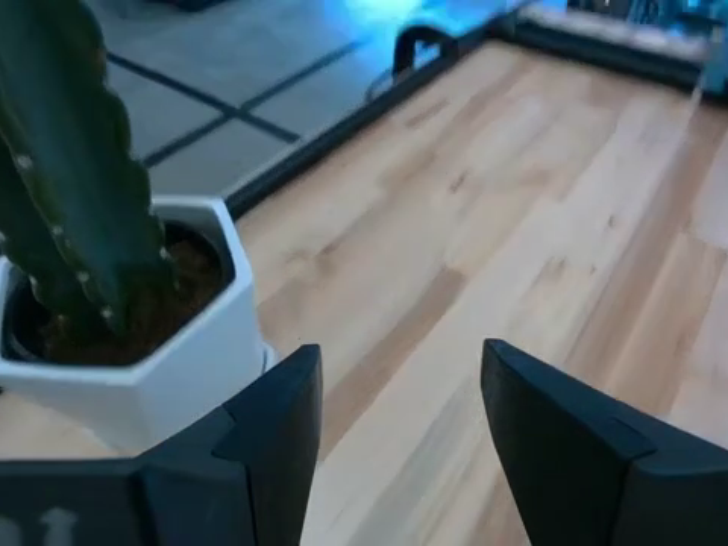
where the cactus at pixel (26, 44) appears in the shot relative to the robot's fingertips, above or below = above
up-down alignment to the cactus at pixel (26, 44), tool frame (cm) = 7.3 up
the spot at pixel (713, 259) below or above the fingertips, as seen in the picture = above
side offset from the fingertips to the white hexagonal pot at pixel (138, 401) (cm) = 11.0 left
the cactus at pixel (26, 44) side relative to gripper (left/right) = left
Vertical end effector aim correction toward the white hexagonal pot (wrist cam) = down
